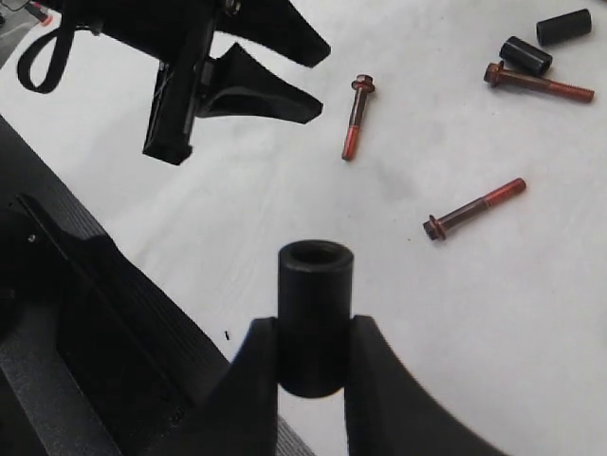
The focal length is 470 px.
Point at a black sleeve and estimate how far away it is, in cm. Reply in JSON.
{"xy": [315, 275], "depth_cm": 10.1}
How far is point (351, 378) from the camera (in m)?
0.095
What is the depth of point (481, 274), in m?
0.324
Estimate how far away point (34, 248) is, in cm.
51.4
